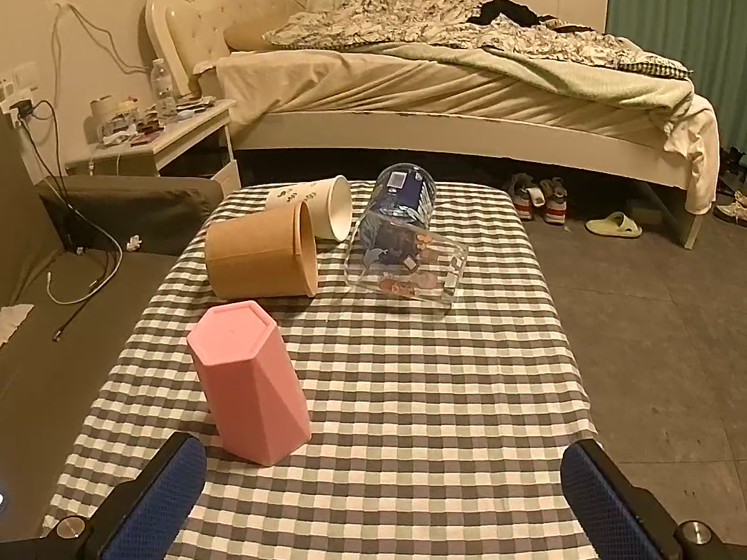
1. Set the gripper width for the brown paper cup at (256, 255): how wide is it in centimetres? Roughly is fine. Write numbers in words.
Seven centimetres
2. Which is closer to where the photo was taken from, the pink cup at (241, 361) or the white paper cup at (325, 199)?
The pink cup
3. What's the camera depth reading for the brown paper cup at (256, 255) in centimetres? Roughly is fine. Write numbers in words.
Thirty-four centimetres
